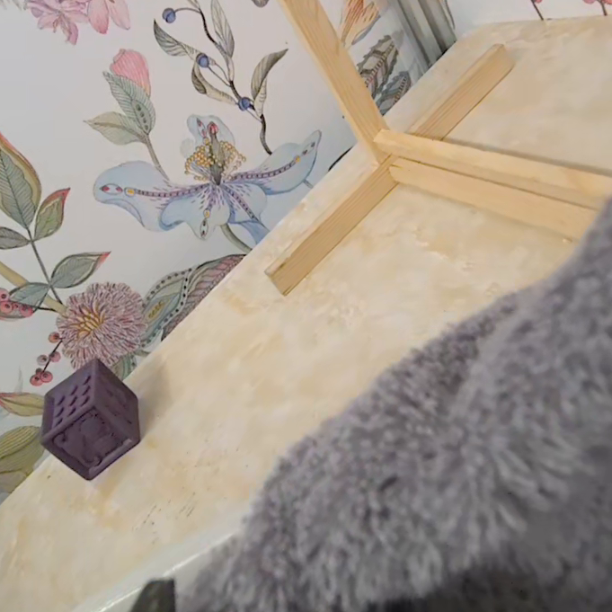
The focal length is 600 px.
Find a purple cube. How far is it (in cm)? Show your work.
Location: (90, 429)
Edge pixels: (60, 382), (118, 458)
Size in pixels = √((118 − 60)² + (458 − 382)²) = 96 px
Physical size ≈ 7.8 cm
Depth = focal length × physical size / size in pixels = 600 × 7.8 / 96 = 48.8 cm
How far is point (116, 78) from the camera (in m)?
0.548
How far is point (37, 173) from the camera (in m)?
0.542
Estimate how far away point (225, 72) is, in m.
0.583
